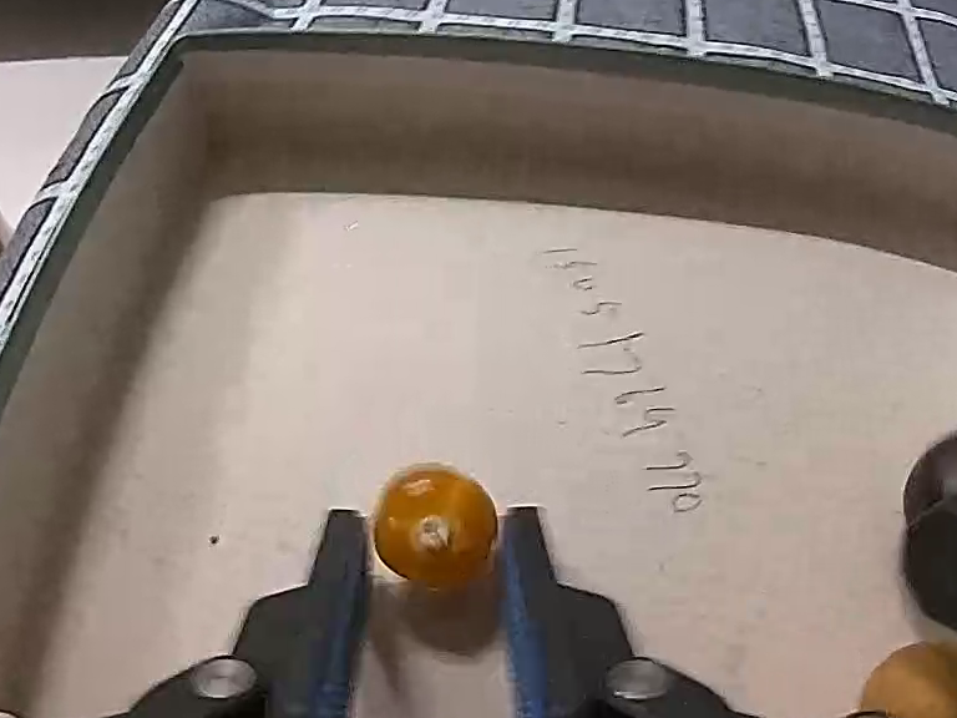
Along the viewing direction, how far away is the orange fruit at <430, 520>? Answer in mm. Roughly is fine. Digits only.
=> 112
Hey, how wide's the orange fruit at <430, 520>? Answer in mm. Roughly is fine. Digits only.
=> 19
